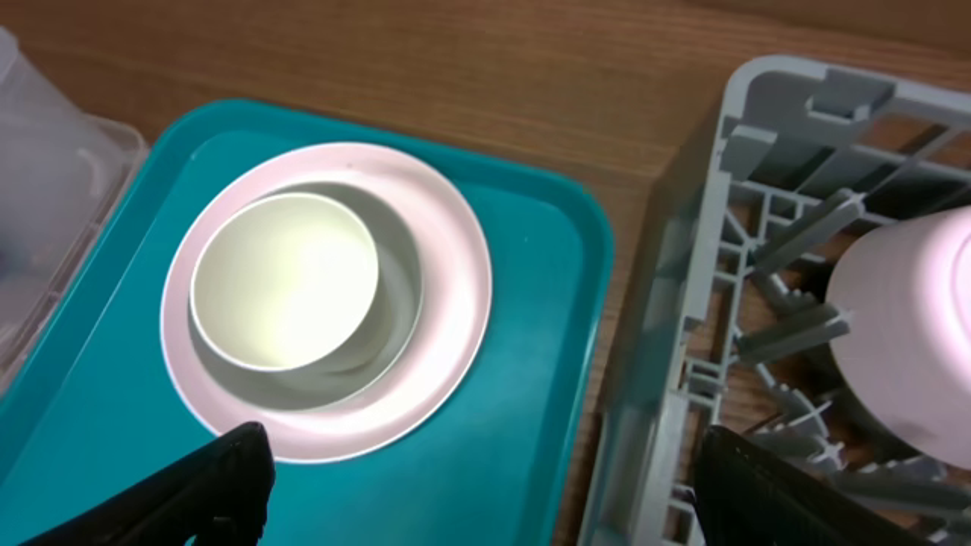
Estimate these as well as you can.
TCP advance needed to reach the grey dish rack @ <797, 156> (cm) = 19.7
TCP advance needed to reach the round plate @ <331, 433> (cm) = 12.9
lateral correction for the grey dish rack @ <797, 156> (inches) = right 6.7
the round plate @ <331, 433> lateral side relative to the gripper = left
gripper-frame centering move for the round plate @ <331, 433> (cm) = left 8.0, then down 11.5
